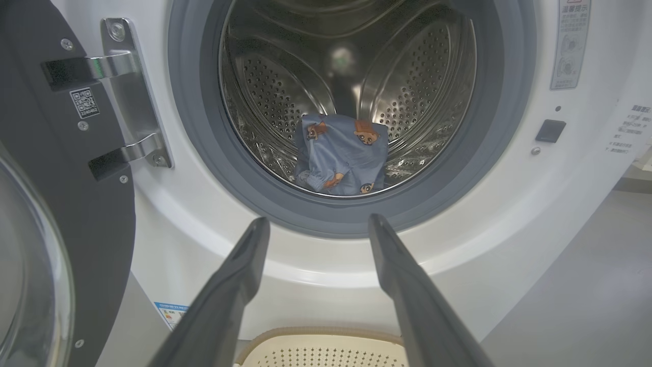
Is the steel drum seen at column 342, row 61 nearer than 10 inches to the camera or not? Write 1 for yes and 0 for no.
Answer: 0
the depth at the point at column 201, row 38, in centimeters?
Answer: 21.9 centimeters, roughly.
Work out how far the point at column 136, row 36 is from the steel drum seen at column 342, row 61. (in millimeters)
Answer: Around 409 millimeters, point to point.
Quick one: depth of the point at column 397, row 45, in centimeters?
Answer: About 52.8 centimeters.
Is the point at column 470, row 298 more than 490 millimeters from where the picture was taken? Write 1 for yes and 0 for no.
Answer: 0
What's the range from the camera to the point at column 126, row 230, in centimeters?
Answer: The camera is 24.3 centimeters from the point at column 126, row 230.
